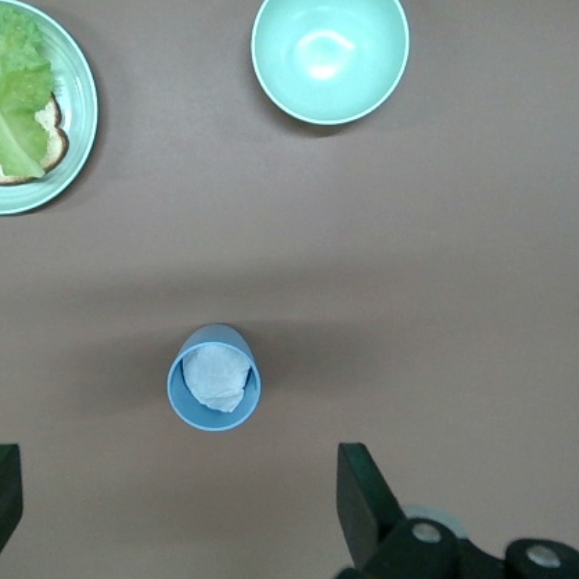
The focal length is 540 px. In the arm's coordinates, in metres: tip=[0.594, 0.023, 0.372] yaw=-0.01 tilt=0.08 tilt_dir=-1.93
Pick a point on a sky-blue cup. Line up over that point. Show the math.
Sky-blue cup: at (190, 409)
Going straight down, the gripper lands at: (214, 253)
Offset right in the image ≈ -0.022 m
Offset up in the image ≈ -0.126 m
Image right, in the arm's axes = (cos(yaw), sin(yaw)) = (cos(-0.01), sin(-0.01)) = (1.000, -0.010)
Image up, in the arm's axes = (-sin(yaw), cos(yaw)) = (0.010, 1.000)
Move = offset right * image right + offset up * image up = -0.022 * (1.000, -0.010) + (-0.126) * (0.010, 1.000) = (-0.023, -0.126) m
New position = tip + move = (0.594, 0.023) + (-0.023, -0.126) = (0.571, -0.103) m
Distance to move = sqrt((-0.023)^2 + (-0.126)^2) = 0.128 m
Already lined up (within 0.02 m)? 0.128 >= 0.02, so no
